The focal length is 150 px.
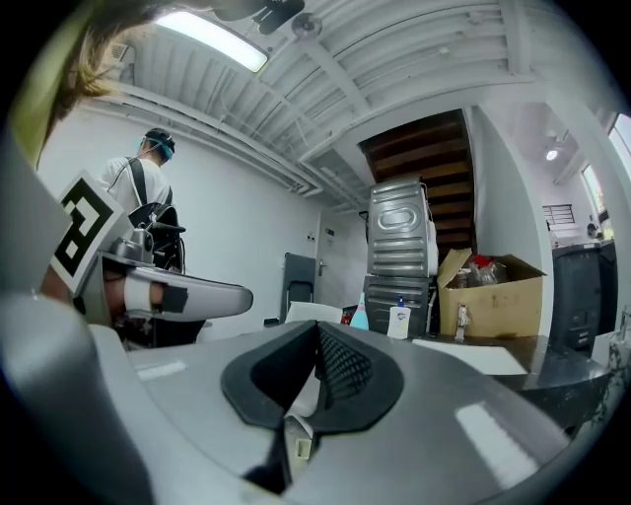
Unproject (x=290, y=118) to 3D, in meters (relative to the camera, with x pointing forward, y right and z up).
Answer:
(1.419, -0.325, 1.548)

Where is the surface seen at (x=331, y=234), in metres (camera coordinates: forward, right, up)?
(3.144, 0.296, 0.325)

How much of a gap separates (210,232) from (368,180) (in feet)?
7.50

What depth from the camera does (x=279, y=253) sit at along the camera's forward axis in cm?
220.2

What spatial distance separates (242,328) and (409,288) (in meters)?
1.96

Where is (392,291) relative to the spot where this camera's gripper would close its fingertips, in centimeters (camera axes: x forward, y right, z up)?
(90.9, 56.2, -25.7)

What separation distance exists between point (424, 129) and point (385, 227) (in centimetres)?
125.7

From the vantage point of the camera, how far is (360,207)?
293.9 centimetres

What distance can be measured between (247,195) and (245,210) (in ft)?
0.71

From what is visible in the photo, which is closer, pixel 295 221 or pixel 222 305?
pixel 222 305

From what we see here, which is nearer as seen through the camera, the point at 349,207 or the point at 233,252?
the point at 233,252

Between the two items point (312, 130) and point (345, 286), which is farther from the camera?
point (345, 286)

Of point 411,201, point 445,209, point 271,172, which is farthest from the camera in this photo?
point 271,172

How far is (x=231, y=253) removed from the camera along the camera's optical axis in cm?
169.0

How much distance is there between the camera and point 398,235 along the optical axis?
3.478 ft

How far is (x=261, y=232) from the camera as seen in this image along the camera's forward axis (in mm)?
2011

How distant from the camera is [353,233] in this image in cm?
375.5

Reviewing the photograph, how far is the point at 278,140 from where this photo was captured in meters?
1.75

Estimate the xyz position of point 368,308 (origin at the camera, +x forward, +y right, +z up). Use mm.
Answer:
(1114, 403, -470)

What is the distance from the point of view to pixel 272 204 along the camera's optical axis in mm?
2152

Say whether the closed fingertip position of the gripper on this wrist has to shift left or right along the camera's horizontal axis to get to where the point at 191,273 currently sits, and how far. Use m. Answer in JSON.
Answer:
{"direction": "left", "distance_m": 1.374}

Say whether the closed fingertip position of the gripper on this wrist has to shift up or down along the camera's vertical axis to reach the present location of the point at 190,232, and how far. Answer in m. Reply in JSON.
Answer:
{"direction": "up", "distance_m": 0.245}

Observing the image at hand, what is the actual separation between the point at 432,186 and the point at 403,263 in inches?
54.88

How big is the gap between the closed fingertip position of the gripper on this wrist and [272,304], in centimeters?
219.2

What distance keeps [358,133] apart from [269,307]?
246.7 cm

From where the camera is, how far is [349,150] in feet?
5.25

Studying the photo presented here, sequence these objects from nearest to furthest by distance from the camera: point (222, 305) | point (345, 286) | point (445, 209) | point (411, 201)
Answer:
point (222, 305) < point (411, 201) < point (445, 209) < point (345, 286)
